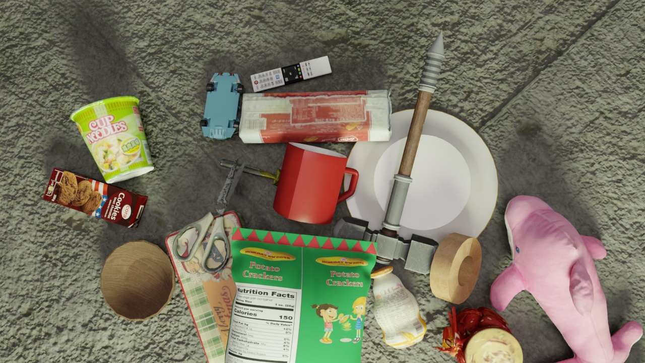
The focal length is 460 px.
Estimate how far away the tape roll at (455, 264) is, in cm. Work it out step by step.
Edge pixels: (455, 232), (455, 304)
Actual size ≈ 9.9 cm
Size in the image = 304 - 232 = 72 px
Depth = focal length · actual size / size in the image = 460 · 9.9 / 72 = 63.2 cm
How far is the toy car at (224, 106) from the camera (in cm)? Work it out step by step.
Edge pixels: (228, 72), (216, 139)
Actual size ≈ 10.4 cm
Size in the image = √((228 - 216)² + (139 - 72)²) = 68 px
Depth = focal length · actual size / size in the image = 460 · 10.4 / 68 = 70.4 cm
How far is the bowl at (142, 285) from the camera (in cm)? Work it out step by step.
Edge pixels: (137, 240), (137, 320)
Actual size ≈ 11.9 cm
Size in the image = 320 - 240 = 80 px
Depth = focal length · actual size / size in the image = 460 · 11.9 / 80 = 68.4 cm
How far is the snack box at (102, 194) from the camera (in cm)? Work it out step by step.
Edge pixels: (48, 182), (142, 213)
Actual size ≈ 15.2 cm
Size in the image = √((142 - 48)² + (213 - 182)²) = 99 px
Depth = focal length · actual size / size in the image = 460 · 15.2 / 99 = 70.6 cm
